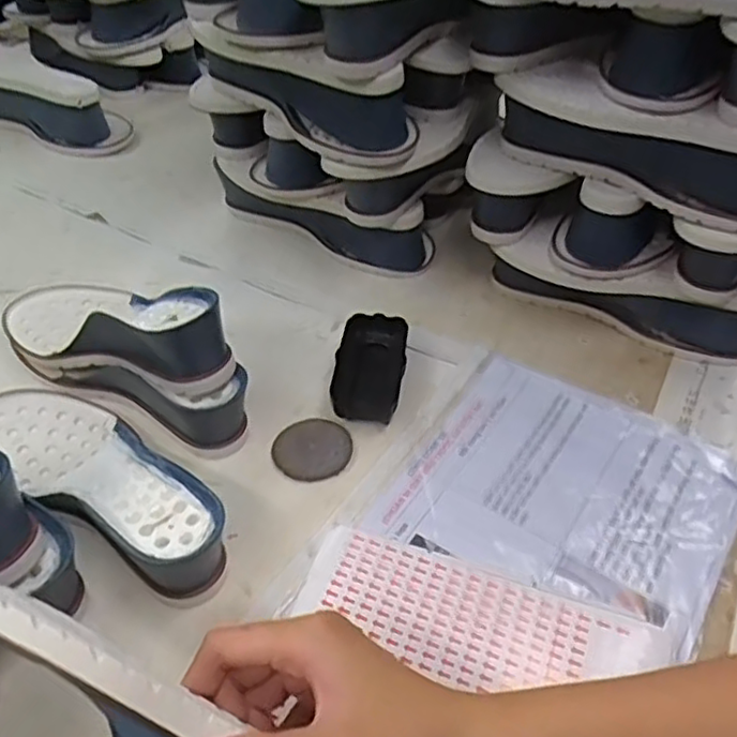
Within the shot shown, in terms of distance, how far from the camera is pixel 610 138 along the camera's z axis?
1.645 ft

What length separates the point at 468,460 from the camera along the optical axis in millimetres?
513

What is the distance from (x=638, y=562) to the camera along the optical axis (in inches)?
17.67

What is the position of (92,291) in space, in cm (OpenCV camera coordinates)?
(-23.5, -6.5, 60.1)

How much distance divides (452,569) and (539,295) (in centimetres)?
28.9

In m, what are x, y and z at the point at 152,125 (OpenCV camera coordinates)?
(-0.265, -0.298, 0.865)

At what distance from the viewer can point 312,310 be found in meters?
0.642

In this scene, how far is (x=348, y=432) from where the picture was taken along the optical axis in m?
0.527

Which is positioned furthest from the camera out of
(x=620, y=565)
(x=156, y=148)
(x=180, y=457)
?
(x=156, y=148)

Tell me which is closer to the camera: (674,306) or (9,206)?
(674,306)

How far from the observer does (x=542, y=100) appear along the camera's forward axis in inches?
19.88

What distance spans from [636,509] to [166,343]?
33.2 centimetres

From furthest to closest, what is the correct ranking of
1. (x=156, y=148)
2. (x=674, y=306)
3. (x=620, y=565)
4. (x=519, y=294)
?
(x=156, y=148)
(x=519, y=294)
(x=674, y=306)
(x=620, y=565)

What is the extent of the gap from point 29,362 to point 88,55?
545 millimetres

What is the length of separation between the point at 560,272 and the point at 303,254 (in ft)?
0.852

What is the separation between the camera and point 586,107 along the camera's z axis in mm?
493

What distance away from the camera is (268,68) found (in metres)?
0.562

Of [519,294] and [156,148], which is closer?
[519,294]

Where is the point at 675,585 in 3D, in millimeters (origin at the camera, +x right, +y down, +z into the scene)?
(189, 134, 435)

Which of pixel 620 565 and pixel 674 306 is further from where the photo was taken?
pixel 674 306

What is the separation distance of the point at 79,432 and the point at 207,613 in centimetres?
17.9

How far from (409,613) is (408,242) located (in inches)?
13.91

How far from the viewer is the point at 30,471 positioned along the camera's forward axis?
0.493 m
